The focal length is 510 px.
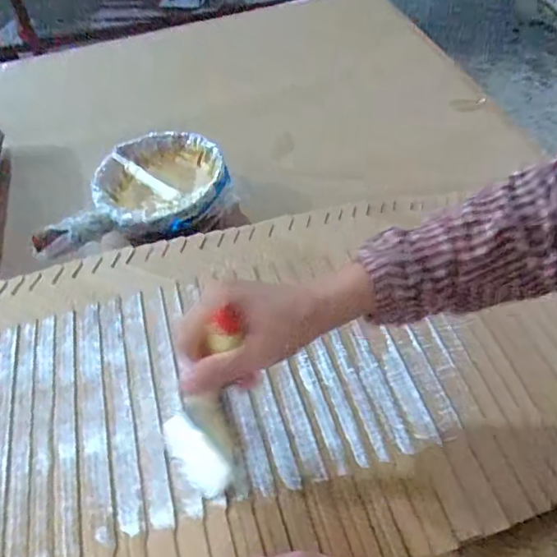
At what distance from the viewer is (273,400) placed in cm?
48.8

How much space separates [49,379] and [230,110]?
0.93 m

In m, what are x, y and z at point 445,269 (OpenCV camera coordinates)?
(0.120, -0.006, 0.366)

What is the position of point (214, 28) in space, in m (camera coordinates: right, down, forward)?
(-0.143, -0.556, 1.134)

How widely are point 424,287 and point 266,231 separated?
0.32 meters

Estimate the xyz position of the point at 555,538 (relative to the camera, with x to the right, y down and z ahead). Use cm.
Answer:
(23.9, 22.4, 44.0)

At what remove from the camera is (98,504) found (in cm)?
42.5

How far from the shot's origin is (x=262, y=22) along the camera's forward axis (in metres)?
1.11

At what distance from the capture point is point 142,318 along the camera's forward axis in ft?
1.80

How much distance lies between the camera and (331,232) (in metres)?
0.66

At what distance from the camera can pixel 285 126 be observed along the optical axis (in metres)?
1.23

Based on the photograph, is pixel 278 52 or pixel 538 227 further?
pixel 278 52

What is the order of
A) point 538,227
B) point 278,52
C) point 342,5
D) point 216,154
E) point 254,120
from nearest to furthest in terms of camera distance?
point 538,227 < point 216,154 < point 342,5 < point 278,52 < point 254,120

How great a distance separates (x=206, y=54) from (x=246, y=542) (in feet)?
3.54

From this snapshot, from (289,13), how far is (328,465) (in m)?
0.95

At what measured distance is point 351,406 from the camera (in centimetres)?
48.2

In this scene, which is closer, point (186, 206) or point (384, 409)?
point (384, 409)

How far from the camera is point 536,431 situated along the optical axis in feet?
1.57

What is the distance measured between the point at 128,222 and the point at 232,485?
404 mm

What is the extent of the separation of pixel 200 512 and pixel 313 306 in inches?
8.11

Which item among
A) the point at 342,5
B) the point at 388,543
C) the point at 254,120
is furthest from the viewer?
the point at 254,120

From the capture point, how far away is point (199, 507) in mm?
422

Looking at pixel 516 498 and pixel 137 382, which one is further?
pixel 137 382
